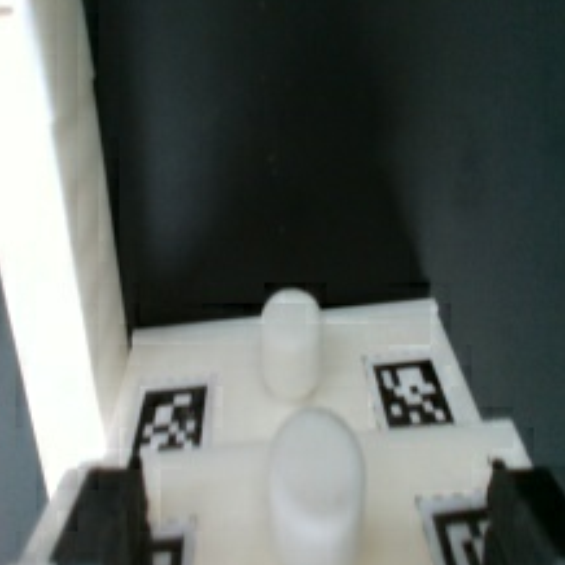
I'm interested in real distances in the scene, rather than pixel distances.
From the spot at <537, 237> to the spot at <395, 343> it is 67 mm.
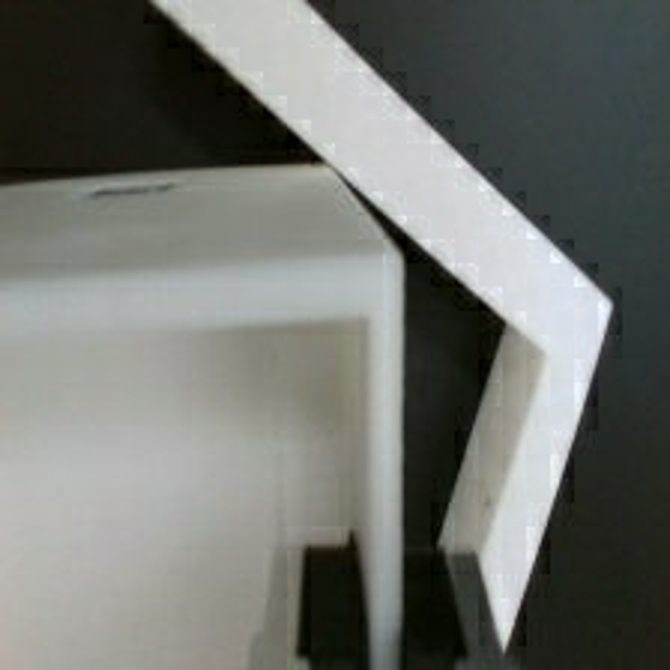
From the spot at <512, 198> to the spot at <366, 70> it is 78 mm.
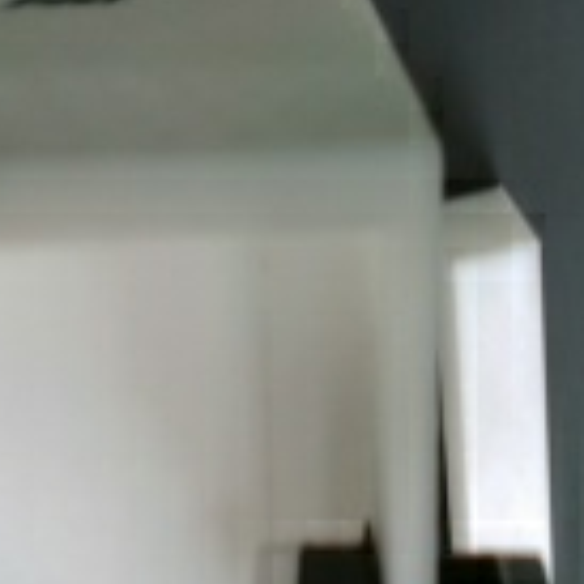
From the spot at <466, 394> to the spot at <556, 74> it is 57 mm.
